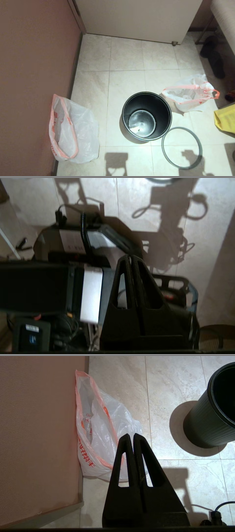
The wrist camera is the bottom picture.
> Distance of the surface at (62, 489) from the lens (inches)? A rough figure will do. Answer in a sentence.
The range from the camera to the surface at (62, 489) is 16 inches.
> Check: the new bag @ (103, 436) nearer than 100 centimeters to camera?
Yes
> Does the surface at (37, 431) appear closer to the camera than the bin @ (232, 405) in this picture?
Yes
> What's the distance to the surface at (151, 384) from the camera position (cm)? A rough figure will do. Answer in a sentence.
From the lens, the surface at (151, 384) is about 85 centimeters away.
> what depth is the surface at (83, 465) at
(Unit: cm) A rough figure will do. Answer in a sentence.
Along the camera's viewing axis, the surface at (83, 465) is 55 centimeters out.
